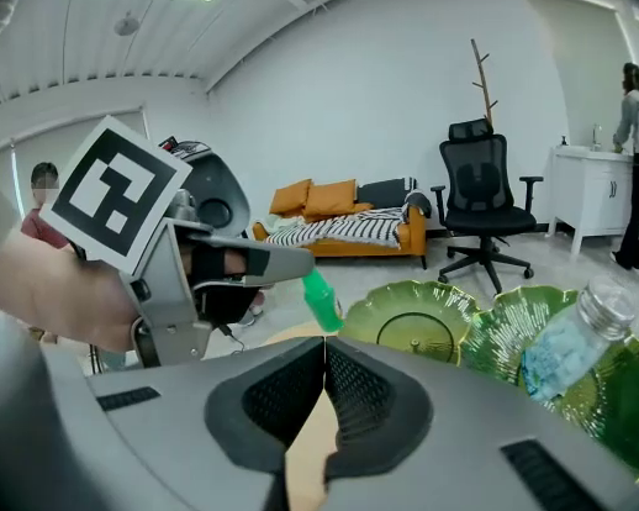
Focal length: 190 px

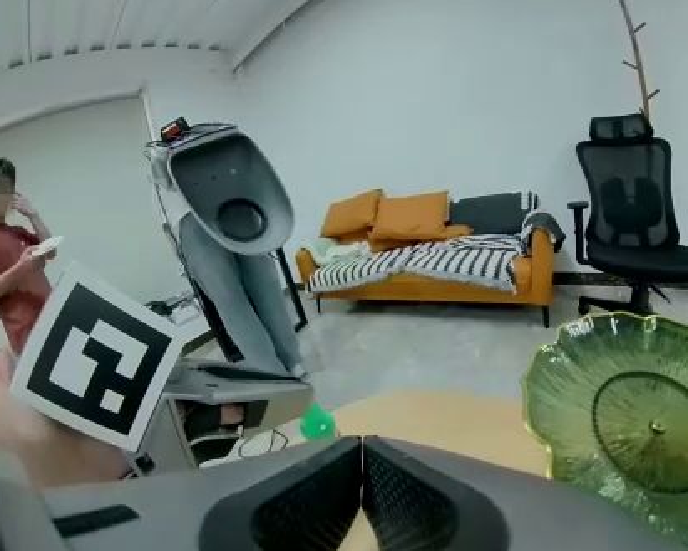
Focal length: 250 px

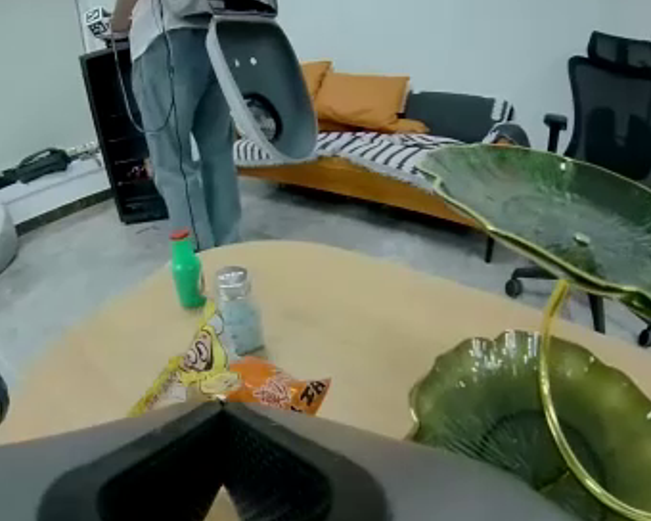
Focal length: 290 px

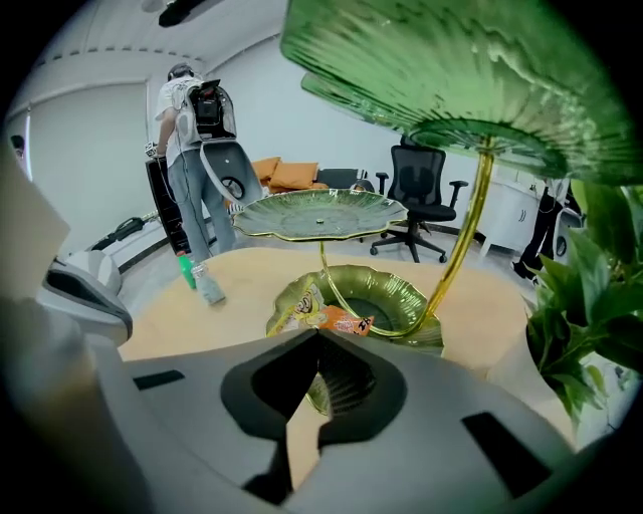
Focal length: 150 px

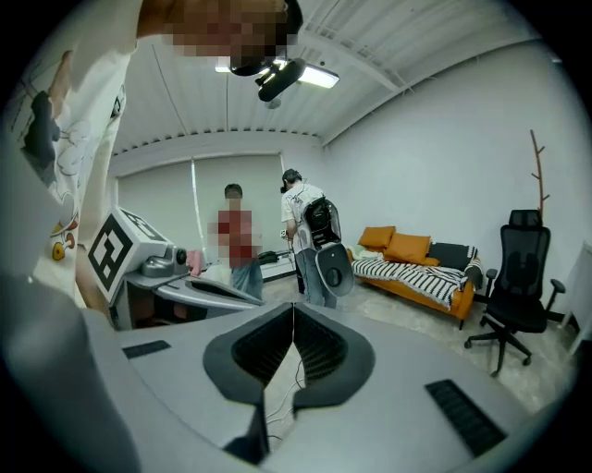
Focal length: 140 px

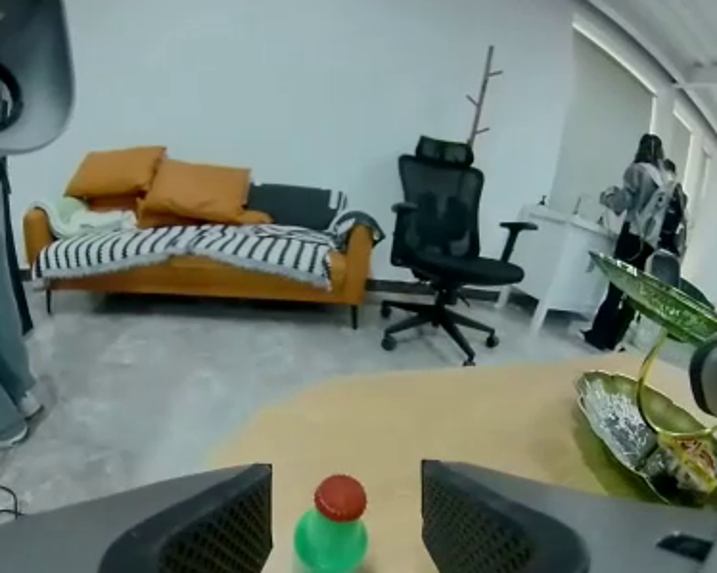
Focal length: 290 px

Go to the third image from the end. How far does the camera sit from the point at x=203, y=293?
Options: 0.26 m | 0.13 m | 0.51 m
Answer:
0.26 m
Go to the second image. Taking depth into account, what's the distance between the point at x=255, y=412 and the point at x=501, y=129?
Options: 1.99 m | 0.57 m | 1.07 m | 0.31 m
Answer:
1.99 m
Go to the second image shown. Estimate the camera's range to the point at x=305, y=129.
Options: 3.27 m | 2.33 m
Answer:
2.33 m
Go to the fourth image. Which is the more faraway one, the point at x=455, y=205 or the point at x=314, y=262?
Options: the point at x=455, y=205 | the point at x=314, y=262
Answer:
the point at x=455, y=205
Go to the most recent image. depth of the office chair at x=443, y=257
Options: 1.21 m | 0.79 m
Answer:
1.21 m
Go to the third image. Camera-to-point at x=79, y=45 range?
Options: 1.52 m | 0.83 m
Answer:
1.52 m
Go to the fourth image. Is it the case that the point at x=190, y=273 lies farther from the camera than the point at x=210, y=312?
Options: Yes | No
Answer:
Yes
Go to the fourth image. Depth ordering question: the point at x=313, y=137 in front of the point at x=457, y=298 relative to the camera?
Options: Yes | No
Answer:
No
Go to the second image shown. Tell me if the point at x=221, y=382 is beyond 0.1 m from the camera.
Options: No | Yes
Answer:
Yes
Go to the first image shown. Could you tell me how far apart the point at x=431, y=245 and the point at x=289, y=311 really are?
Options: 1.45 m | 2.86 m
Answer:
1.45 m
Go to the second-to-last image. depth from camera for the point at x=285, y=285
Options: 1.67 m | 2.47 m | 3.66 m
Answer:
2.47 m
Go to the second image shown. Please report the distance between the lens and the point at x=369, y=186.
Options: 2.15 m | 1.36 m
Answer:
2.15 m
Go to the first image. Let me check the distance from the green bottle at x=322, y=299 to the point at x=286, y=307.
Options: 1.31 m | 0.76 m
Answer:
1.31 m
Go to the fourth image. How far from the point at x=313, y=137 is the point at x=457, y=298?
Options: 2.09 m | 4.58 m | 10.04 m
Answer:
2.09 m
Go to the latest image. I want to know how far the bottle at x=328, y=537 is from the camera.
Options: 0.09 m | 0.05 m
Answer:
0.09 m
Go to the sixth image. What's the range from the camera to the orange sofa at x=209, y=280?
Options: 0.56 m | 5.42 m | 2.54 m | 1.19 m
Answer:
1.19 m
